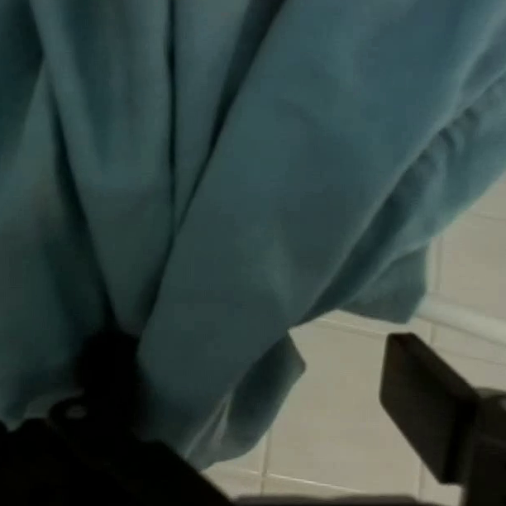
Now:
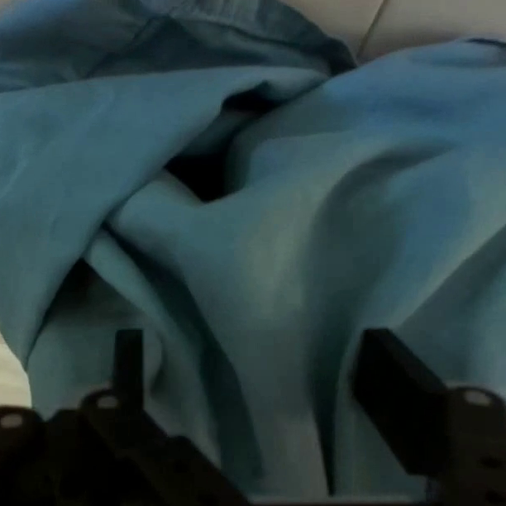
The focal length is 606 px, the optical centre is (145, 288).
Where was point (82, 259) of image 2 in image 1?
moved
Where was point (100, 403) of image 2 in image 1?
on the gripper
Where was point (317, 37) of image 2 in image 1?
out of view
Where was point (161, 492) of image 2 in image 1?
on the gripper
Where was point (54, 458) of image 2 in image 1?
on the gripper
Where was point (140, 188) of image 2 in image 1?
out of view
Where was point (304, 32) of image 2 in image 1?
out of view
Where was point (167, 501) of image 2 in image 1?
on the gripper
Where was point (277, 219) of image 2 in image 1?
out of view
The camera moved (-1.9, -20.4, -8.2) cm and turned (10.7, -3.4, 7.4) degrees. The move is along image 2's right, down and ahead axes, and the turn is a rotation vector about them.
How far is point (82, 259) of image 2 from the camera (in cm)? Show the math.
In image 1: it moved, so can't triangulate
Estimated depth ≈ 18.9 cm
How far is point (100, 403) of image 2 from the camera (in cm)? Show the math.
In image 1: it moves with the camera, so can't triangulate
Estimated depth ≈ 12.2 cm
